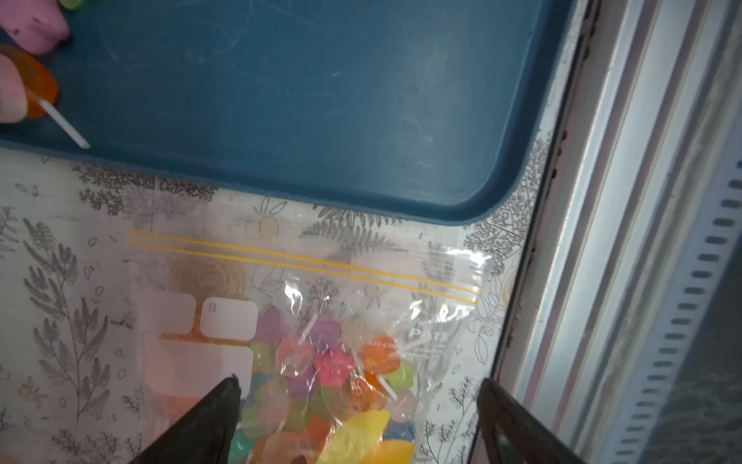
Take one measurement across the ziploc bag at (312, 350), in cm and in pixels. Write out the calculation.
Actual size ≈ 18.5 cm
Edge pixels: (138, 346), (452, 354)
Apparent size = sqrt((452 - 138)^2 + (354 - 346)^2) = 314 px
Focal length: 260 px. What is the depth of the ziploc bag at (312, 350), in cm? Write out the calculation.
Distance = focal length * actual size / apparent size = 260 * 18.5 / 314 = 15.3 cm
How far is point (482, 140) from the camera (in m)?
0.138
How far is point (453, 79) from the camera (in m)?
0.129
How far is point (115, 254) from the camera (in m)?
0.132
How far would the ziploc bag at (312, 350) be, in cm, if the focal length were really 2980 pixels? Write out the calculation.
Distance = focal length * actual size / apparent size = 2980 * 18.5 / 314 = 175.6 cm
